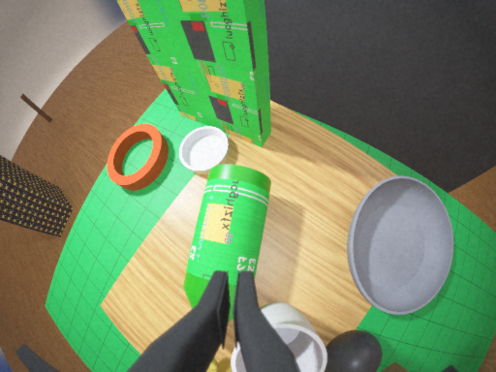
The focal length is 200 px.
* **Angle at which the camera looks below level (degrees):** 69
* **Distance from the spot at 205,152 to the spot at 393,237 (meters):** 0.27
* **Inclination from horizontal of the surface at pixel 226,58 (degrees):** 90
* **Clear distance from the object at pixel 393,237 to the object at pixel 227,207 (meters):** 0.09
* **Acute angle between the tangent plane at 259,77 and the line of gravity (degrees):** 0
